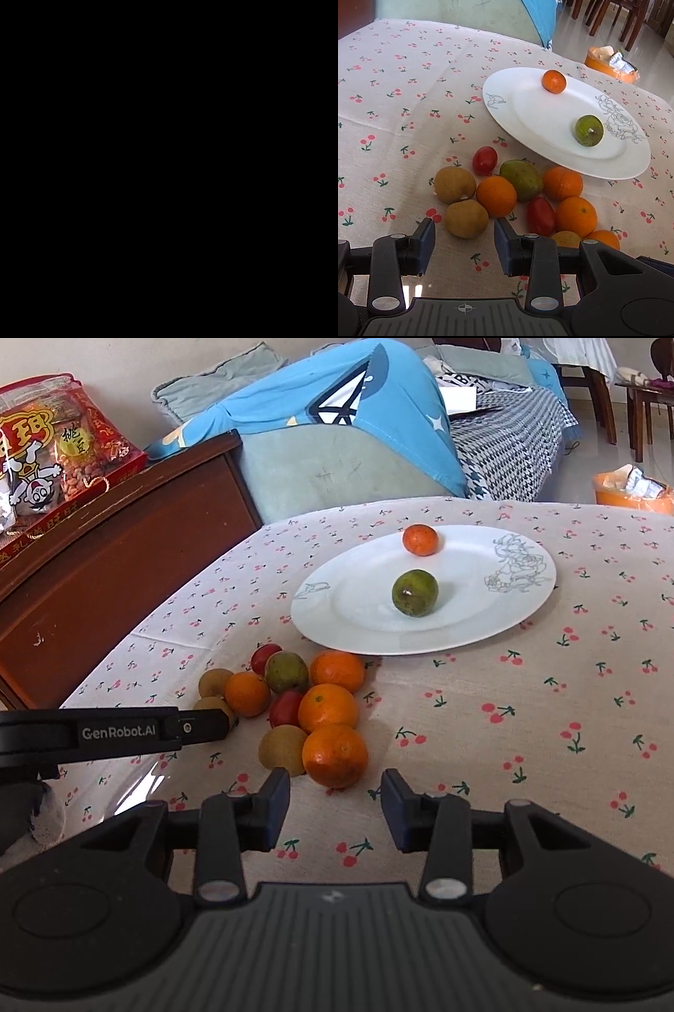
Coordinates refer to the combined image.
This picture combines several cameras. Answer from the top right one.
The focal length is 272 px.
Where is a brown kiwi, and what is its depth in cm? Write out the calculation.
Position in the image: (466, 219)
Edges: (444, 226), (487, 214)
Apparent span = √((487 − 444)² + (226 − 214)²) = 45 px
Real span ≈ 2.9 cm
Depth = focal length × real span / apparent span = 272 × 2.9 / 45 = 17.5 cm
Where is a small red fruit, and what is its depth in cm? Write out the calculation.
Position in the image: (485, 160)
Edges: (478, 175), (490, 147)
Apparent span = √((490 − 478)² + (175 − 147)²) = 30 px
Real span ≈ 2.5 cm
Depth = focal length × real span / apparent span = 272 × 2.5 / 30 = 22.7 cm
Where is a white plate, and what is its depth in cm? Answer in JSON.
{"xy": [524, 126], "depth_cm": 26.0}
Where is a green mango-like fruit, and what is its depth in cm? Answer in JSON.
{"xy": [521, 175], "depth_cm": 20.0}
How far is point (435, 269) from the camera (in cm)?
16.1
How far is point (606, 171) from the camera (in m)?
0.22
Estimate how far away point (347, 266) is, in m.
0.08
